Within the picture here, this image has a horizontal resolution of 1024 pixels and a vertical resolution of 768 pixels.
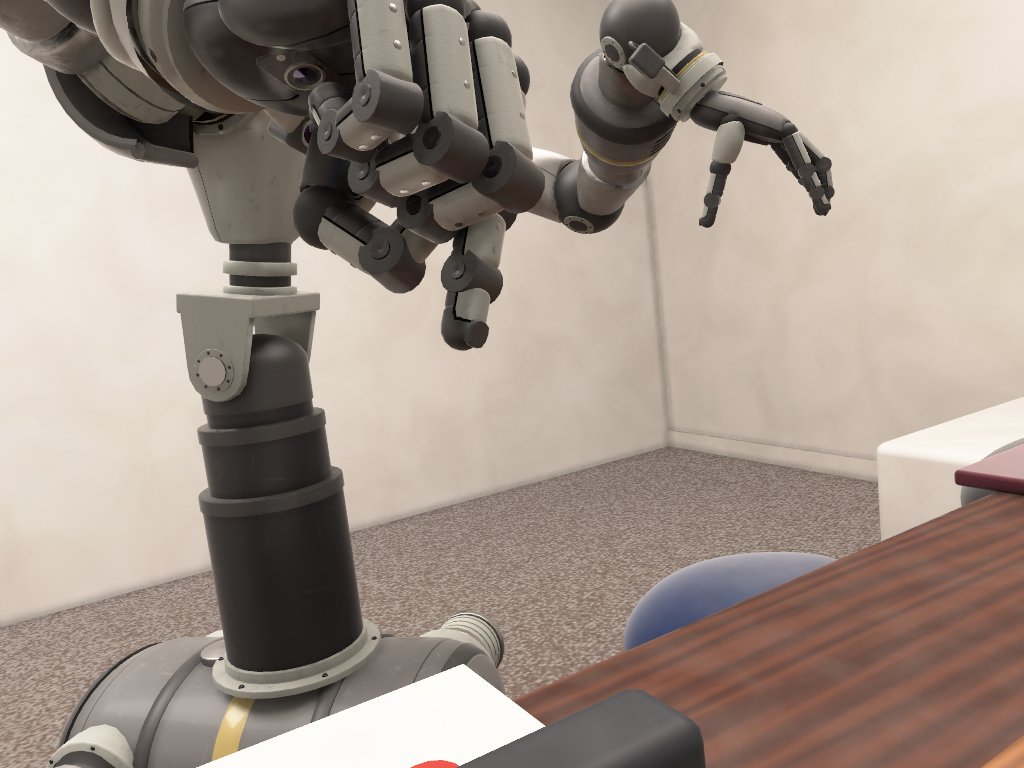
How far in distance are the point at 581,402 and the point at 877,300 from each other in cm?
147.1

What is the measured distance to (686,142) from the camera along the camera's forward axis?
12.790 feet

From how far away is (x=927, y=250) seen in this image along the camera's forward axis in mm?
2958

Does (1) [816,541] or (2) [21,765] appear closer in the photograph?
(2) [21,765]

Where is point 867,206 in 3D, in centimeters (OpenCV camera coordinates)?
(140.8, -70.3, 313.5)

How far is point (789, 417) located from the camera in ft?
11.928

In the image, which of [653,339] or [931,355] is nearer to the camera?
[931,355]

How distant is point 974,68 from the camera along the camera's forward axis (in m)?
2.714

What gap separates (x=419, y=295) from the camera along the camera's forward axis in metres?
3.538

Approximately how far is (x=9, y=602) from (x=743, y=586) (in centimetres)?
255.8

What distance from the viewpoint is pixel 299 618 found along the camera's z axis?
2.870 feet

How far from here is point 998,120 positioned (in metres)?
2.676

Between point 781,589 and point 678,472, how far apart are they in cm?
320.1

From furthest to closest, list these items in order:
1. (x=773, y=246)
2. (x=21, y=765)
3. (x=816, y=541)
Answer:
(x=773, y=246) > (x=816, y=541) > (x=21, y=765)

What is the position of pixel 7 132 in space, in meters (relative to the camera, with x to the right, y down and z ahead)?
(-1.728, -0.861, 2.711)

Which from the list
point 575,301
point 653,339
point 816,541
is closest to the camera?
point 816,541

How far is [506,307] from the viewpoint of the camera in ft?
12.385

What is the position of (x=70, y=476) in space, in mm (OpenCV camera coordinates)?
(-1597, 335, 2864)

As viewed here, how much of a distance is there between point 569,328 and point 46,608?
2.509 metres

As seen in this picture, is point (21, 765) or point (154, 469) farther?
point (154, 469)

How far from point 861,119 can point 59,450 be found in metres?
3.261

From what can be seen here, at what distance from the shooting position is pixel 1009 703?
1.518 ft

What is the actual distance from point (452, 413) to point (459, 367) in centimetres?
21.5
